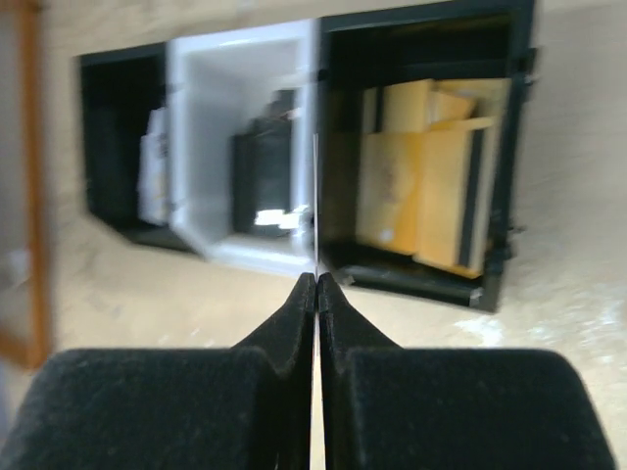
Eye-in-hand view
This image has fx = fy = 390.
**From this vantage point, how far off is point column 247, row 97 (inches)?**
approximately 13.7 in

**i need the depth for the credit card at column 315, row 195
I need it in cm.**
approximately 24.9 cm

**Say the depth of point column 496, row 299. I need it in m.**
approximately 0.230 m

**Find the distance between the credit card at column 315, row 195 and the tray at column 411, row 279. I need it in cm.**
approximately 8.8 cm

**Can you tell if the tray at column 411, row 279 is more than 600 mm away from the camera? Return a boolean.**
false

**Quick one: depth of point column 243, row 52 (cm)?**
approximately 27.4 cm

